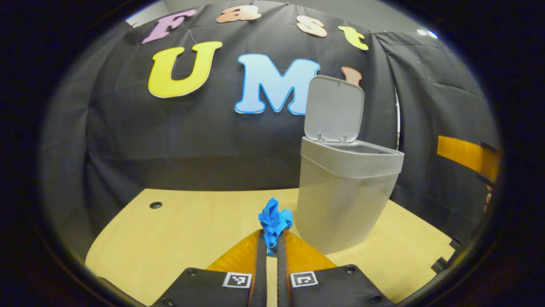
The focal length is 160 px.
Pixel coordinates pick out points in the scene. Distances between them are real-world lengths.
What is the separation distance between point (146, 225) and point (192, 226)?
17.4cm

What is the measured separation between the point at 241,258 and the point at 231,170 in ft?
1.935

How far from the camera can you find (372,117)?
779mm

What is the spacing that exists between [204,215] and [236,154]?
31.1 cm

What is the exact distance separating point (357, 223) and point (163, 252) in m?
0.484

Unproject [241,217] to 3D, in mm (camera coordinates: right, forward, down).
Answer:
(-102, 458, 236)

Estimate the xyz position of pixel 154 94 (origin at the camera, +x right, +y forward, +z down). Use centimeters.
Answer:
(-51.4, 48.5, -31.1)

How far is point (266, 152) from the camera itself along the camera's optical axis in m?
0.666

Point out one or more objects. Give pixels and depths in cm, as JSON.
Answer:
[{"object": "garbage bin", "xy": [346, 193], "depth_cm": 25.1}, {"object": "crumpled paper", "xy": [274, 222], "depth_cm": 13.5}, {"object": "desktop", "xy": [177, 236], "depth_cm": 31.4}]

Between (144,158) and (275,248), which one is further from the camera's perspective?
(144,158)

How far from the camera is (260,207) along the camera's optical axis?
53.0 centimetres

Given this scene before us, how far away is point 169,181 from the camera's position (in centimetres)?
59.1

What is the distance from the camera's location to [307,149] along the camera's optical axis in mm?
381

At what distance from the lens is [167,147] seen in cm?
55.6

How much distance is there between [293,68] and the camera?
604 millimetres

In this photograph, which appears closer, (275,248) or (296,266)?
(296,266)

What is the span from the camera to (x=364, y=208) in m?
0.268

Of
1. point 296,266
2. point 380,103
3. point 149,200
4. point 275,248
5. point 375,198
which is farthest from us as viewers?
point 380,103
